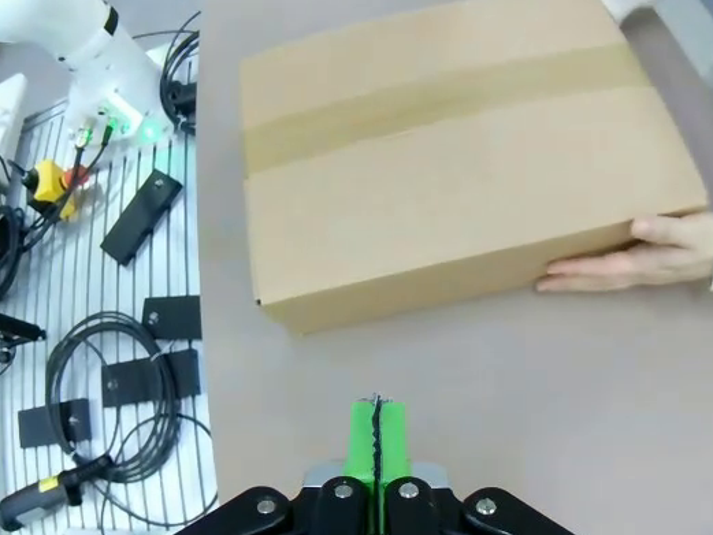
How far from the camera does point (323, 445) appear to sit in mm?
399

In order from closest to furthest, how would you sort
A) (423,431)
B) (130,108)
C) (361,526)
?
(361,526), (423,431), (130,108)

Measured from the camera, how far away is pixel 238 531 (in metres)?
0.087

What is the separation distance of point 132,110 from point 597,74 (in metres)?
0.677

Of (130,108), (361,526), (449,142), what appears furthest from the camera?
(130,108)

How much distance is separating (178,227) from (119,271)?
0.371 feet

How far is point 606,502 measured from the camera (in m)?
0.336

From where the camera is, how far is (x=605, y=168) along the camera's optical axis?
1.055 ft

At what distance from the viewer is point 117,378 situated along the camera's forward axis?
1.998 ft

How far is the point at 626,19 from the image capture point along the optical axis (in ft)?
1.617

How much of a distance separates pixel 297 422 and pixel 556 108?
1.091 feet

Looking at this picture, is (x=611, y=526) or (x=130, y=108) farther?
(x=130, y=108)

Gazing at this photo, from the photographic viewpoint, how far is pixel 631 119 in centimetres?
33.1

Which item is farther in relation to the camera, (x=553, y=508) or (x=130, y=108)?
(x=130, y=108)

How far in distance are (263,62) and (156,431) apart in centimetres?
45.6

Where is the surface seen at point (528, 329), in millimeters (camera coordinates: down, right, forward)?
(51, 146, 400)

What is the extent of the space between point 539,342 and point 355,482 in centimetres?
33.0

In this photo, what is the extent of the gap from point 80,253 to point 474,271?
25.18 inches

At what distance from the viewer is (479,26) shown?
1.285ft

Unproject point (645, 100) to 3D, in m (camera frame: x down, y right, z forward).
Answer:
(-0.136, 0.230, 0.334)

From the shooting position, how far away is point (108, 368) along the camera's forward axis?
2.023ft

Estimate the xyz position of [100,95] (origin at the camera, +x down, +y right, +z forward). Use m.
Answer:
(-0.277, -0.401, 0.679)

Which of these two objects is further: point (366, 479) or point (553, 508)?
point (553, 508)
